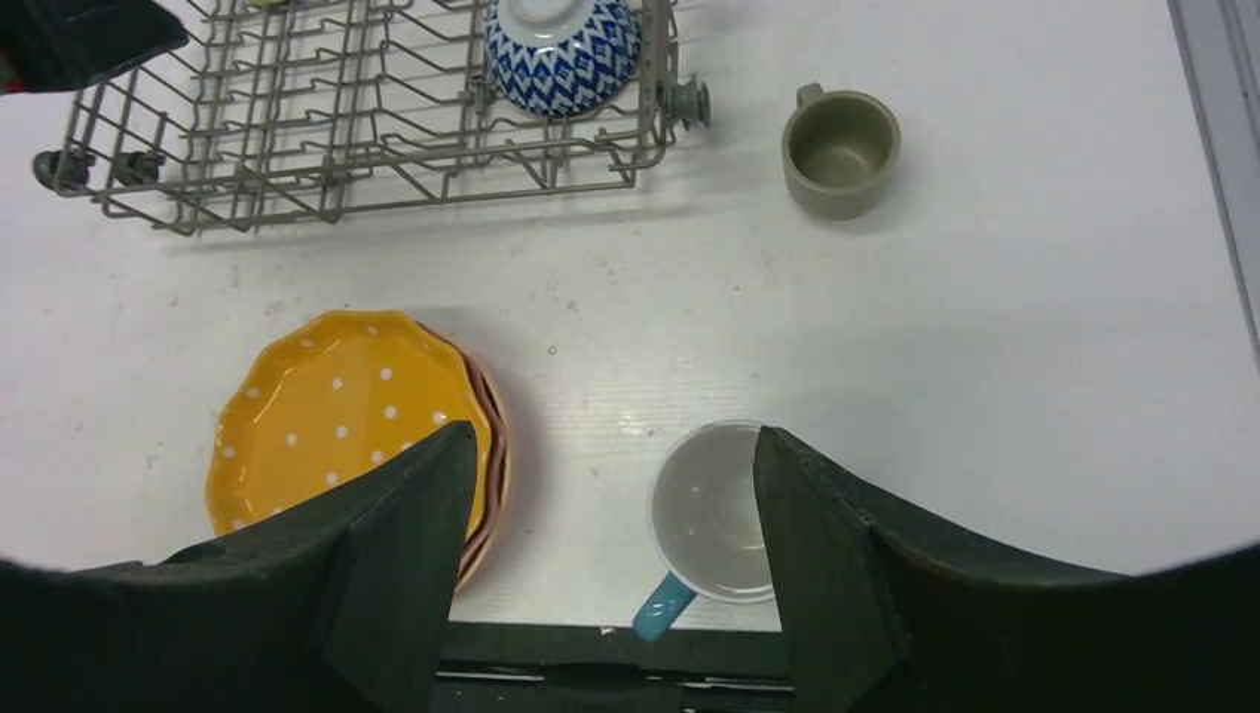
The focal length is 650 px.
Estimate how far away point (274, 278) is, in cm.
51.0
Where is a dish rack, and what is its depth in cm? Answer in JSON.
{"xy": [321, 115], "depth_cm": 53.2}
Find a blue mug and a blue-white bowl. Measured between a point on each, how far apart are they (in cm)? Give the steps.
Blue mug: pixel (702, 501), depth ≈ 33.4 cm
Blue-white bowl: pixel (562, 43), depth ≈ 43.1 cm
Offset in the image plane ≈ 29.6 cm
Depth offset = 43.1 − 33.4 = 9.7 cm
Distance = √(offset in the image plane² + depth offset²) = √(29.6² + 9.7²) = 31.1 cm
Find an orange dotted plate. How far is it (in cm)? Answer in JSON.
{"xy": [355, 385], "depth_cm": 41.3}
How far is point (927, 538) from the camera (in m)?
0.08
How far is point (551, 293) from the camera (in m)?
0.45
